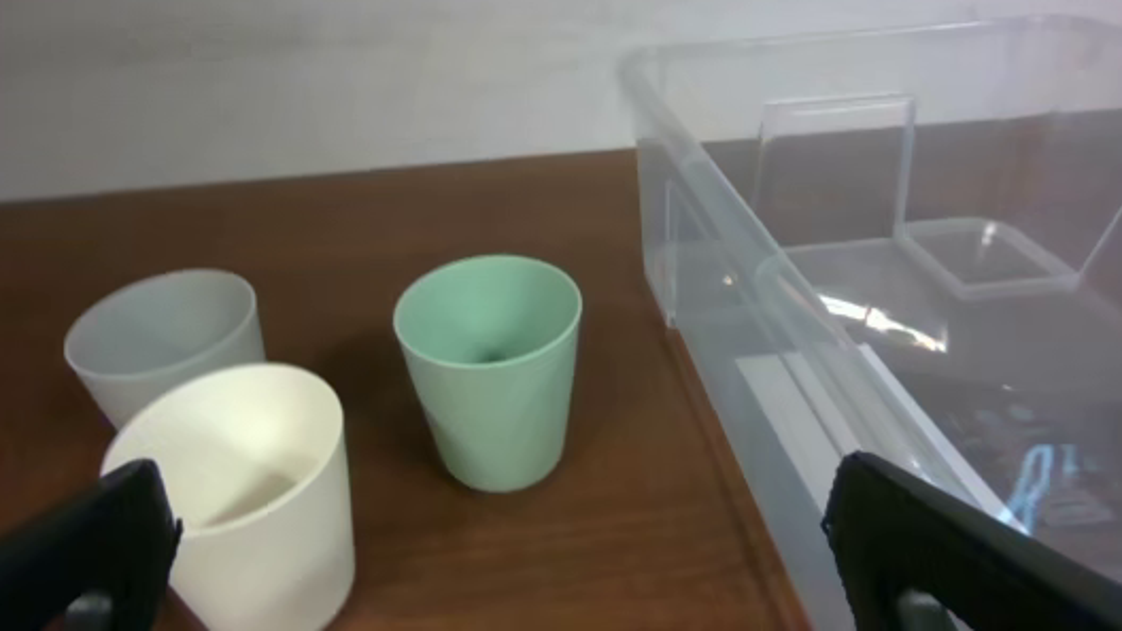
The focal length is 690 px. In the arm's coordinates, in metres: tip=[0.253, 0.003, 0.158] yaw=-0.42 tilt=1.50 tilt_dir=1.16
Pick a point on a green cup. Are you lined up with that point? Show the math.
Green cup: at (489, 313)
Going straight down, the gripper lands: below the image
Offset right in the image ≈ -0.015 m
Offset up in the image ≈ 0.201 m
Image right, in the arm's axes = (cos(yaw), sin(yaw)) = (cos(-0.42), sin(-0.42)) = (0.913, -0.408)
Image up, in the arm's axes = (-sin(yaw), cos(yaw)) = (0.408, 0.913)
Move = offset right · image right + offset up · image up = -0.015 · (0.913, -0.408) + 0.201 · (0.408, 0.913) = (0.068, 0.190) m
Target = tip + move = (0.253, 0.003) + (0.068, 0.190) = (0.321, 0.193) m
Length of the move = √(0.068² + 0.190²) = 0.202 m
Lined up (within 0.02 m)? 0.202 ≥ 0.02, so no
